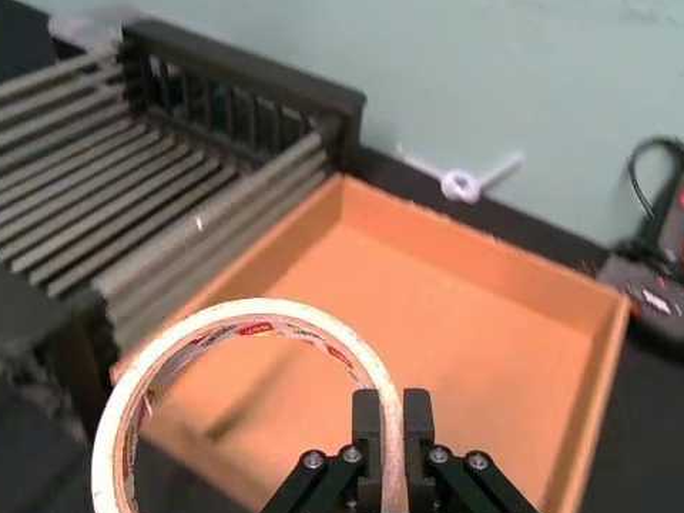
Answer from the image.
Point <486, 4> lies at roughly 36.5 centimeters from the camera.
In camera coordinates, point <319, 415> has a depth of 29.2 centimeters.
Between point <295, 398> and point <118, 168>, the one that comes first in depth is point <295, 398>.
Along the camera's viewing axis, point <144, 130> is 46.8 centimeters out.
The range from the camera to point <70, 185> is 40.7 centimeters.
The scene depth at point <425, 178> is 46.0 centimeters.
